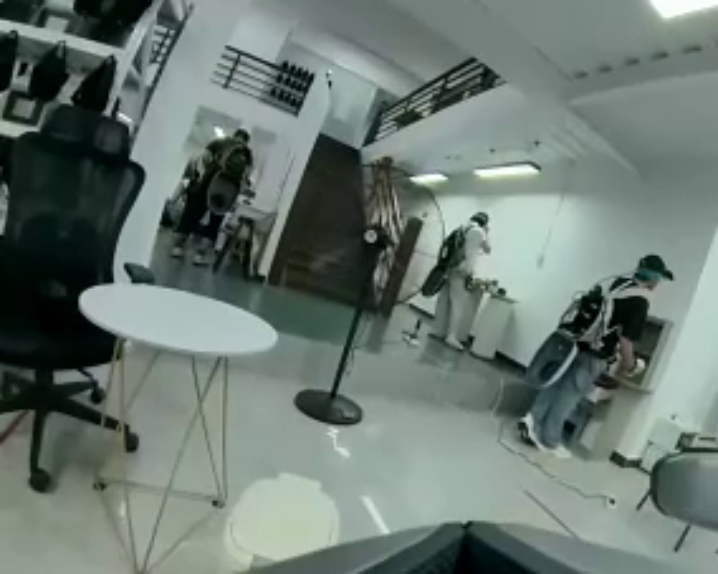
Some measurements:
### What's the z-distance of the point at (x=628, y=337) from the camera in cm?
228

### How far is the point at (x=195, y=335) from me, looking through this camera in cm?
86

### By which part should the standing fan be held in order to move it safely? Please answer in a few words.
By its upright pole.

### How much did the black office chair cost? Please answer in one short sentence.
The price of the chair cannot be determined from the photo.

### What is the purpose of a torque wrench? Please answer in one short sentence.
A torque wrench is used to tighten a fastener to a specified torque.

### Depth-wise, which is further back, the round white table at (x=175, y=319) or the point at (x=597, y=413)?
point at (x=597, y=413)

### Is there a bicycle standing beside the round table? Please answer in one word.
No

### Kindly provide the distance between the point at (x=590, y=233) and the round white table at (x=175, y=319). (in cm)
394

